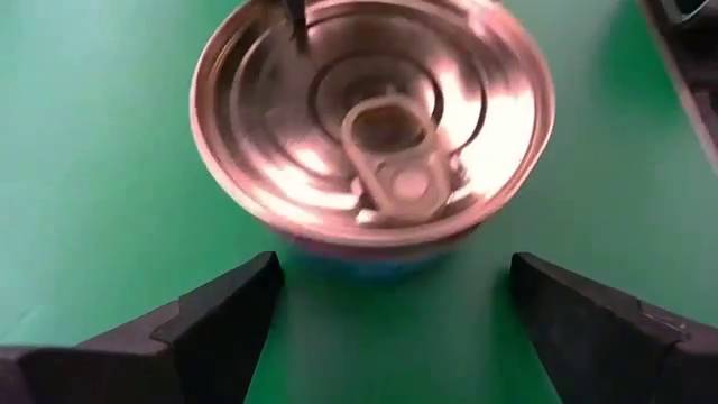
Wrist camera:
(1) In the image seen by the wrist camera, must the arm shift upward or downward to aim at the can at (370, 124)?
Solution: Up.
(2) How far across, left or right, is the can at (370, 124) from the jaws?
Solution: 8 millimeters to the left.
